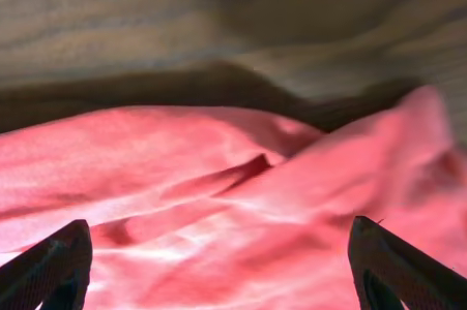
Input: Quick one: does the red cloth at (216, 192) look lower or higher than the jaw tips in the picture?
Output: higher
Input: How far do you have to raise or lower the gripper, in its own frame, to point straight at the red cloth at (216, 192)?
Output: 3.6 cm down
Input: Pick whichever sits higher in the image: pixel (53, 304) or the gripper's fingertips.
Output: the gripper's fingertips
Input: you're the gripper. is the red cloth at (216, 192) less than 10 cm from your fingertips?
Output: yes
